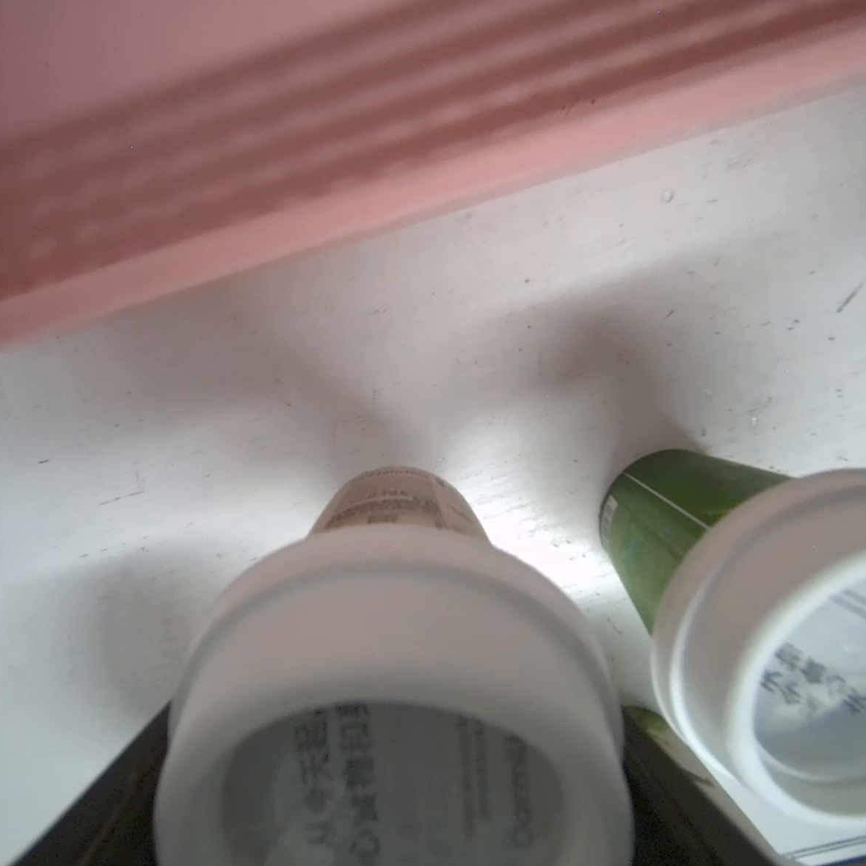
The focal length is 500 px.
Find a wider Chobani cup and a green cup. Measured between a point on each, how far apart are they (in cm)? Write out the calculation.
Wider Chobani cup: at (844, 619), depth ≈ 10.0 cm
Green cup: at (677, 490), depth ≈ 14.0 cm
Offset across the image ≈ 2.2 cm
Depth offset = 14.0 − 10.0 = 4.0 cm
Straight-line distance = √(offset across the image² + depth offset²) = √(2.2² + 4.0²) = 4.6 cm
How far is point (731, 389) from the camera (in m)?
0.164
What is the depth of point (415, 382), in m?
0.164
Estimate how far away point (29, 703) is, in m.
0.192
